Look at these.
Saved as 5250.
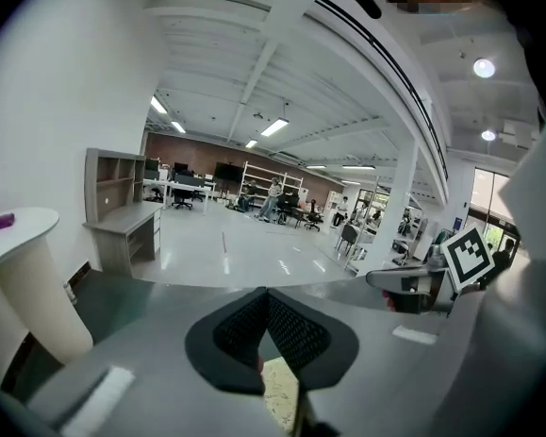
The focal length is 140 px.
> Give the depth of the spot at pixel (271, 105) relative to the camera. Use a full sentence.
The distance from the camera to the spot at pixel (271, 105) comes out to 7.9 ft.
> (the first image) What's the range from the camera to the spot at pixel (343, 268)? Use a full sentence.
The distance from the camera to the spot at pixel (343, 268) is 9.1 ft.
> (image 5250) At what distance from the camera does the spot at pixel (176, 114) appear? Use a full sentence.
Measured from the camera, the spot at pixel (176, 114) is 10.3 ft away.
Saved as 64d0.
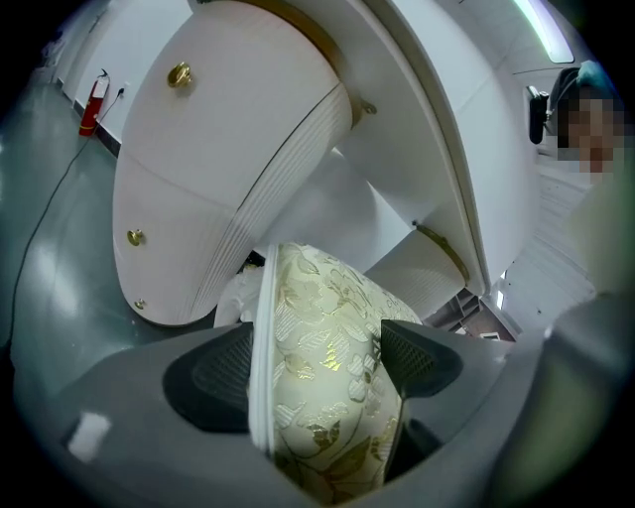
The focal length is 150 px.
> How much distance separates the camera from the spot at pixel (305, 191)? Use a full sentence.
The spot at pixel (305, 191) lies at roughly 2.1 ft from the camera.
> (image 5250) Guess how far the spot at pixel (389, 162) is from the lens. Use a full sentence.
By my estimate, the spot at pixel (389, 162) is 10.5 ft from the camera.
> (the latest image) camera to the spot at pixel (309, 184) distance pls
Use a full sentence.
Looking through the camera, the spot at pixel (309, 184) is about 2.1 ft away.
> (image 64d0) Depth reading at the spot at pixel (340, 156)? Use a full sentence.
Along the camera's viewing axis, the spot at pixel (340, 156) is 2.0 ft out.
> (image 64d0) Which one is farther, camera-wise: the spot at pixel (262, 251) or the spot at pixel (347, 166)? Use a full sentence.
Of the spot at pixel (262, 251) and the spot at pixel (347, 166), the one sitting further away is the spot at pixel (262, 251).
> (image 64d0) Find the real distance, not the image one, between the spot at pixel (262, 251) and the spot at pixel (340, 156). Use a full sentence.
The distance from the spot at pixel (262, 251) to the spot at pixel (340, 156) is 1.9 ft.
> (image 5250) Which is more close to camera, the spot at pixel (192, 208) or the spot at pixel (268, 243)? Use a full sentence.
Comparing the spot at pixel (192, 208) with the spot at pixel (268, 243), the nearer to the camera is the spot at pixel (268, 243).
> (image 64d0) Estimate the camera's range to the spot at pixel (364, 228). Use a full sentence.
The spot at pixel (364, 228) appears at a camera distance of 2.5 ft.
